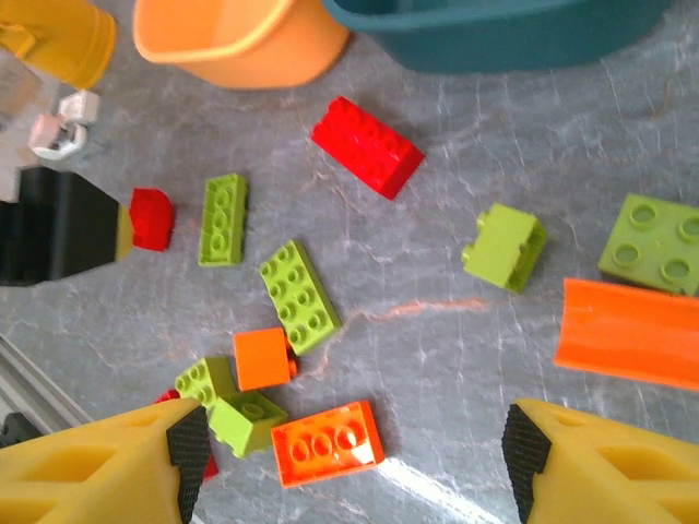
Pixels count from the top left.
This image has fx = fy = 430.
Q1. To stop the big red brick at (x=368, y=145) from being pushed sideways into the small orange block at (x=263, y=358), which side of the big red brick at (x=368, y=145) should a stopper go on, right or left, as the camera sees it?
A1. left

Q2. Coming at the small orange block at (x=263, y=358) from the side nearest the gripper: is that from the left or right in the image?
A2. right

